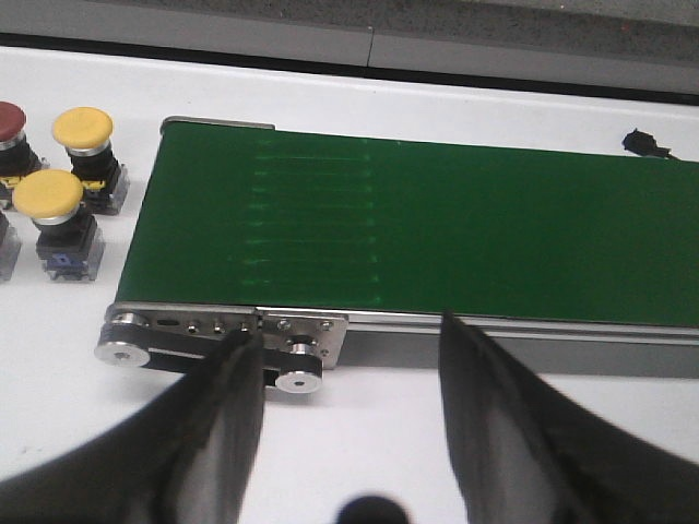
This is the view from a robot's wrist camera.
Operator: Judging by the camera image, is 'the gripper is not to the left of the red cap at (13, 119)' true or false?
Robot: true
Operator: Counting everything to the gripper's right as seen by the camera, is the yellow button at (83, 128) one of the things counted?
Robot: no
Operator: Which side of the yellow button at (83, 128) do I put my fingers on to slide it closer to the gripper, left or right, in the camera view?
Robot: left
